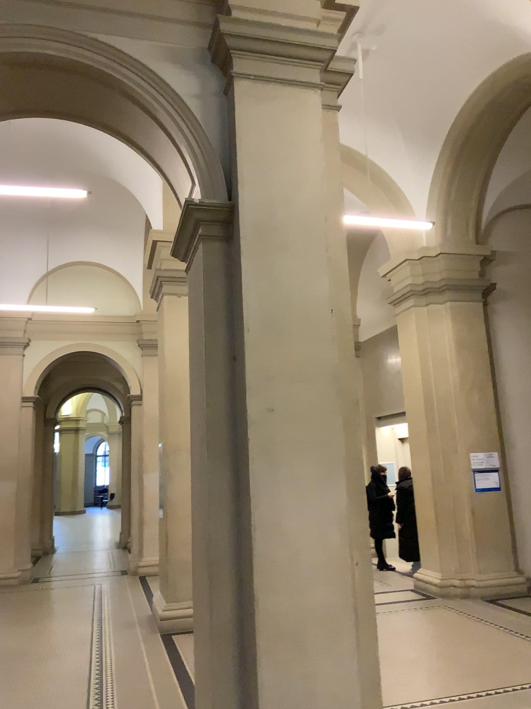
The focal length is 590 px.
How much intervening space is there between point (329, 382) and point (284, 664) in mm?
1395

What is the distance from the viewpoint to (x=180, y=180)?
4043mm

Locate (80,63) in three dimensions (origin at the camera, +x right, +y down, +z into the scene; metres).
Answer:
(-1.06, -1.63, 3.39)

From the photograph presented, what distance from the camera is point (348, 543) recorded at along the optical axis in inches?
121

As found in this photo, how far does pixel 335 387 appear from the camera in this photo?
10.4 ft

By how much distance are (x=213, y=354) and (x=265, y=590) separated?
122 cm

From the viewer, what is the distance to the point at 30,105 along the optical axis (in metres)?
3.72

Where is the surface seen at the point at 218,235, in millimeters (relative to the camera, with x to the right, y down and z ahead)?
(-259, -628, 3318)

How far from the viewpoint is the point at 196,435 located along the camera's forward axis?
320cm

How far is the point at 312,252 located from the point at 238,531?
61.8 inches

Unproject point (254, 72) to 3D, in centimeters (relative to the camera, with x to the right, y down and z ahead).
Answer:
(-6, -160, 342)

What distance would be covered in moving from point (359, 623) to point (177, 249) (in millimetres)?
2292

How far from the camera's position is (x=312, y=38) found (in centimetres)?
350

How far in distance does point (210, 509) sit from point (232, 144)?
205 centimetres

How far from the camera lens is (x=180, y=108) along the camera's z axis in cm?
347

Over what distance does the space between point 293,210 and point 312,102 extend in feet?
2.49

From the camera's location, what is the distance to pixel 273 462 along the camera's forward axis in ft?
9.89

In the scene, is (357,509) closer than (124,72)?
Yes

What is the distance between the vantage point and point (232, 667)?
9.68ft
